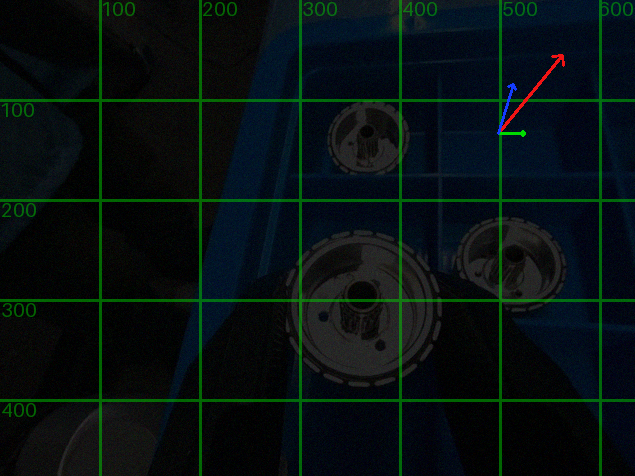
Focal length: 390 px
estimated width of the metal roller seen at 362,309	3.4 cm
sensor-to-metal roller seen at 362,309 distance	8.5 cm
